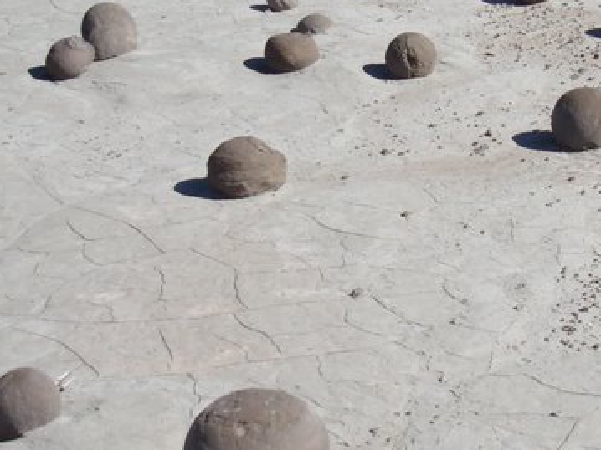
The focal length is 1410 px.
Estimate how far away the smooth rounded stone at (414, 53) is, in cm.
838.3
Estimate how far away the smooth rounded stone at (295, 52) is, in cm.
845.3
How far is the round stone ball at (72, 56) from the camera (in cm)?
836.7
